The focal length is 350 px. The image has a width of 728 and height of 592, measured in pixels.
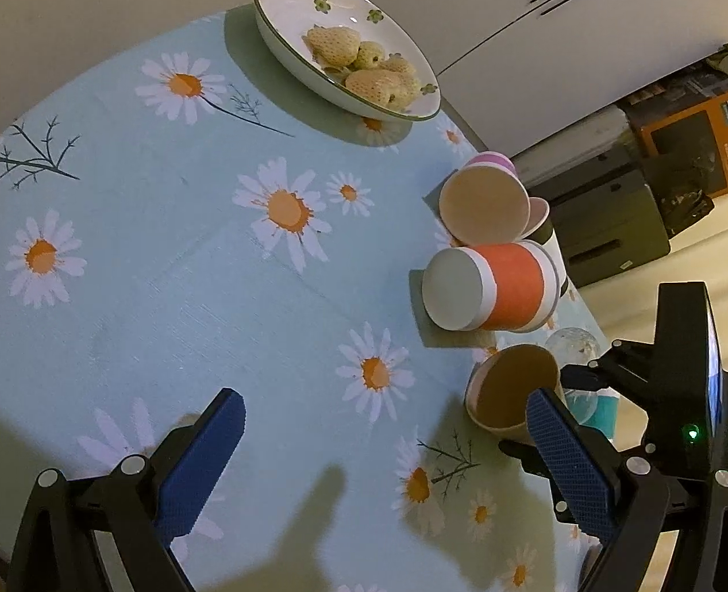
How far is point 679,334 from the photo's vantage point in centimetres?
11.3

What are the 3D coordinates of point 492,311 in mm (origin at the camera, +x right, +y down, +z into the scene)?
(81, 10, 215)

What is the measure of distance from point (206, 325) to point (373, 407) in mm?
101

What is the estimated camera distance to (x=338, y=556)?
0.147 m

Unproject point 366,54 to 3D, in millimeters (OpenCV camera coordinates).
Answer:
(-1, -208, 256)

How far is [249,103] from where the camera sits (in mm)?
198

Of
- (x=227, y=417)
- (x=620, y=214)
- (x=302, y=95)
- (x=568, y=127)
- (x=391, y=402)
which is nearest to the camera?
(x=227, y=417)

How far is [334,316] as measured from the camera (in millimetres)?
195

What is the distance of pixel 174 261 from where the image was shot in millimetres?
146

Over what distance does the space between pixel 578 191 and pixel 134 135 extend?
1318 millimetres

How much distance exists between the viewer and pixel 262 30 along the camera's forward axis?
192mm

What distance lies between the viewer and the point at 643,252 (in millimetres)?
994

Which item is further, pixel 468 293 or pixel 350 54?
pixel 350 54

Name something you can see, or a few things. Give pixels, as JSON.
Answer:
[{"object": "green light", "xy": [690, 432]}]

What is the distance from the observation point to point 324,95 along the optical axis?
0.226 m

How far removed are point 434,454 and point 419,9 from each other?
4.954ft

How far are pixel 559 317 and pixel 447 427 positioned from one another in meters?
0.292

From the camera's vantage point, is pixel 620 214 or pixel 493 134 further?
pixel 493 134
